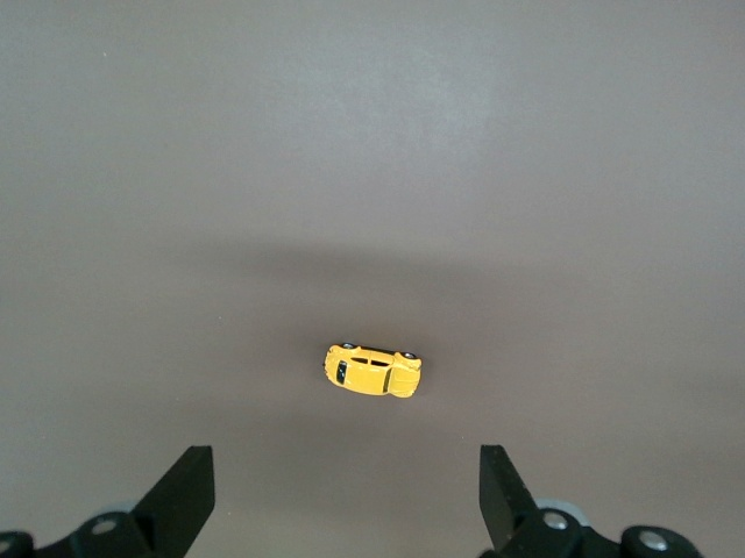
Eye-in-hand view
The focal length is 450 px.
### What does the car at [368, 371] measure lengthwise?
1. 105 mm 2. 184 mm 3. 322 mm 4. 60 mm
1.

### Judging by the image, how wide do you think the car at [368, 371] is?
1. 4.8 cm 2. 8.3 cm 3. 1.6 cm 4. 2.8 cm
1.

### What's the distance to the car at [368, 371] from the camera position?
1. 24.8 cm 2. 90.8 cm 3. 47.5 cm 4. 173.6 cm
3.

